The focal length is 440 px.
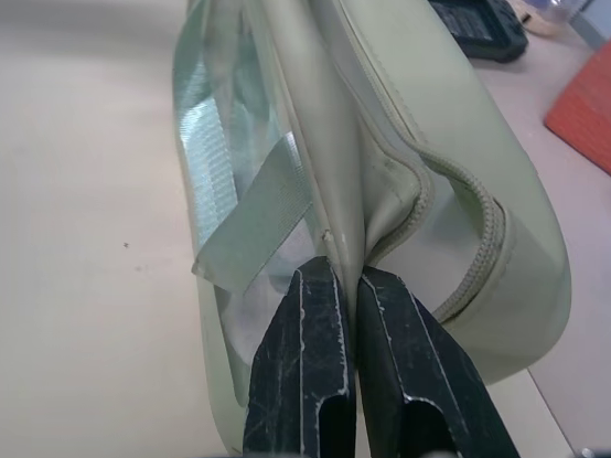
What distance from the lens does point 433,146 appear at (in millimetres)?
115

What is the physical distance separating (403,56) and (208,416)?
0.179 m

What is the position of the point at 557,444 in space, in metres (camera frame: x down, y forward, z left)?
(0.126, 0.252, -0.148)

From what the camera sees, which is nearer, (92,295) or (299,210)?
(299,210)

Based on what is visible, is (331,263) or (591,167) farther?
(591,167)

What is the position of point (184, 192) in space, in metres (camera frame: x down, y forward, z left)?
(-0.023, 0.276, 0.076)

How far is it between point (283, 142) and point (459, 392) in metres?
0.067

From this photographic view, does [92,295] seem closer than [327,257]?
No

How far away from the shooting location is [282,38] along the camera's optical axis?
0.116 metres

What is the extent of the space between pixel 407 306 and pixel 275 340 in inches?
0.94

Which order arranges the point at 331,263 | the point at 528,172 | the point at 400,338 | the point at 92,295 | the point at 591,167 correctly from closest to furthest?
the point at 400,338 < the point at 331,263 < the point at 528,172 < the point at 92,295 < the point at 591,167

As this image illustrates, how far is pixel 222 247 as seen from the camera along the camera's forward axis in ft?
0.446

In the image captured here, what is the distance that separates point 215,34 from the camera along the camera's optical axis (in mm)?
200

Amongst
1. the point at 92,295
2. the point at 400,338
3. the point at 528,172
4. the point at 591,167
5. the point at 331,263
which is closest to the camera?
the point at 400,338

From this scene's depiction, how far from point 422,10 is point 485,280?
0.338 ft

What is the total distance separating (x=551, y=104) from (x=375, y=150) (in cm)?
47.5

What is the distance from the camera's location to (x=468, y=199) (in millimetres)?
101

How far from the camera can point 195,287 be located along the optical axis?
0.244 metres

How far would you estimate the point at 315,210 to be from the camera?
0.097m

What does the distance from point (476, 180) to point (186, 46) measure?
0.169 m

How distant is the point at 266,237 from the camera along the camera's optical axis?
0.117 meters

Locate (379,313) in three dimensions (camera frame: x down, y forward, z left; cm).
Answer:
(1.4, 7.4, -1.3)

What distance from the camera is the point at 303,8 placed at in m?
0.124
